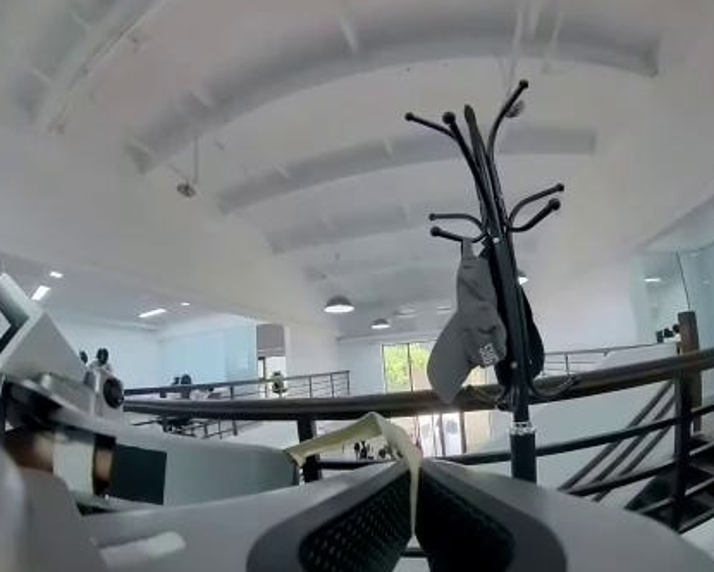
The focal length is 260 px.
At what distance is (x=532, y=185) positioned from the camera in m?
3.461

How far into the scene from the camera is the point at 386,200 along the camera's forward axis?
4118 millimetres

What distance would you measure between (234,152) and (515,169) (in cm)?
366.8

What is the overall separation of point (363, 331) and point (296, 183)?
11.277 ft

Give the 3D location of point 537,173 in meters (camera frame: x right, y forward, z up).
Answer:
(2.531, 3.212, 1.800)

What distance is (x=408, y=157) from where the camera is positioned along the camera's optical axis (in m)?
3.316

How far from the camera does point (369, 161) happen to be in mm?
3416

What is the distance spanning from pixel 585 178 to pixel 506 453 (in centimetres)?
436.6

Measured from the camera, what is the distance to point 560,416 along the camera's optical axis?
5.490ft

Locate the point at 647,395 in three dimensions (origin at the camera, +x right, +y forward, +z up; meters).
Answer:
(2.702, 1.347, -0.924)

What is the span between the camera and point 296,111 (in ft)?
8.724

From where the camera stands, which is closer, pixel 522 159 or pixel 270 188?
pixel 522 159

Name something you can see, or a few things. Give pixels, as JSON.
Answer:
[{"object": "thin pale strip", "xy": [362, 429]}, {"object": "white vaulted ceiling", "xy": [387, 76]}]

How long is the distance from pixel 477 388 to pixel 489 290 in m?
0.410

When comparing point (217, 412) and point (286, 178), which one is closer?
point (217, 412)

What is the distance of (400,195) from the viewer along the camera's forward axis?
4001mm

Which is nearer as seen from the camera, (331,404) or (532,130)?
(331,404)

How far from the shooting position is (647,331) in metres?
2.133
